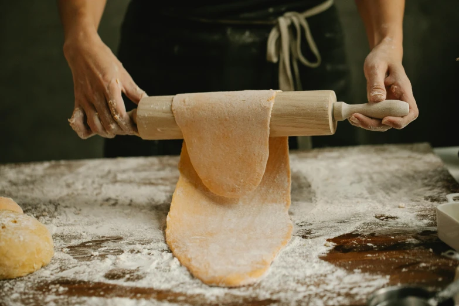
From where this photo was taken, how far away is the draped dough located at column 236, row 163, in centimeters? 94.8 cm
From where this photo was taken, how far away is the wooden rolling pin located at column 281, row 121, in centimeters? 92.1 cm
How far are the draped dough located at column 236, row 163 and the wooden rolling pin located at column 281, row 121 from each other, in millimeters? 88 mm
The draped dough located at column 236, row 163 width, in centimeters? 15.7 cm
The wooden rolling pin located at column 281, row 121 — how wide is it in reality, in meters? 0.054 m
